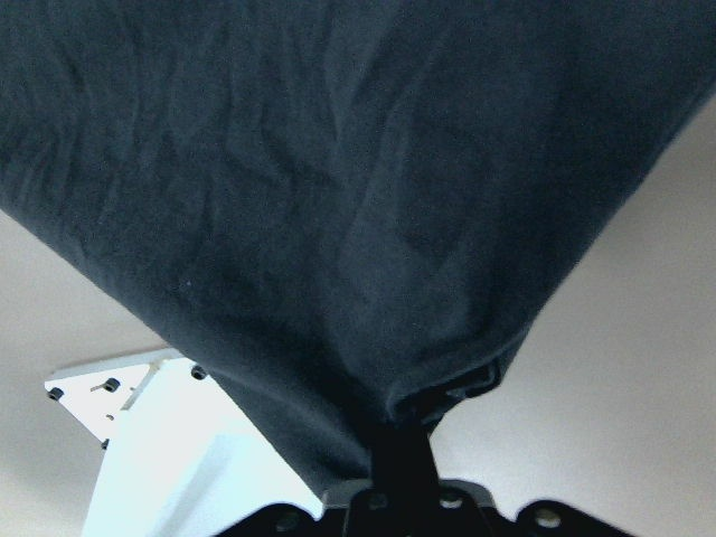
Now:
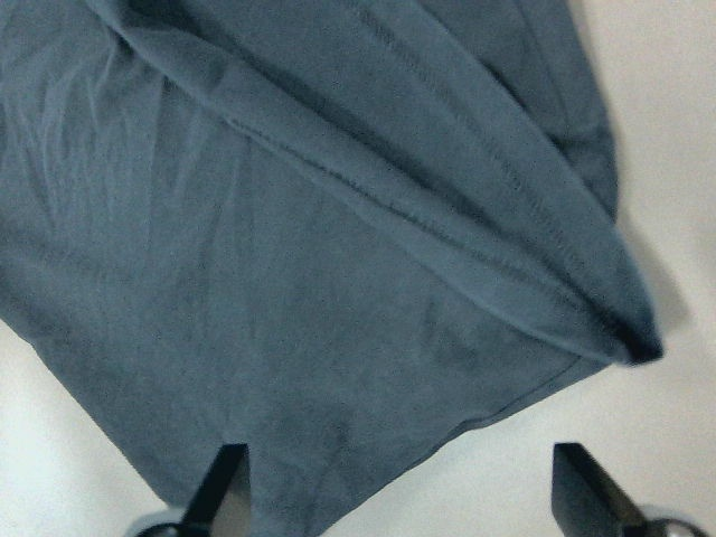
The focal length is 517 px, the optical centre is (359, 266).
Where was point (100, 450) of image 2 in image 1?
out of view
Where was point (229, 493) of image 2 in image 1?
on the gripper
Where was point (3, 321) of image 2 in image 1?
out of view
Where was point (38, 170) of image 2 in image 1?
out of view
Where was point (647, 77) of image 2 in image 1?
out of view
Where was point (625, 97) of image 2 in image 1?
out of view
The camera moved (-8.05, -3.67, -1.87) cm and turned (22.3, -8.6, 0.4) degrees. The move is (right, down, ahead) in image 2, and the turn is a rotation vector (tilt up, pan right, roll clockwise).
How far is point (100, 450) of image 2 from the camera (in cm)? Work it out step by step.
Match in image 1: out of view, so can't triangulate
Depth ≈ 34.4 cm
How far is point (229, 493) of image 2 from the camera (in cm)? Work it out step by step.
Match in image 1: it moves with the camera, so can't triangulate
Depth ≈ 11.5 cm
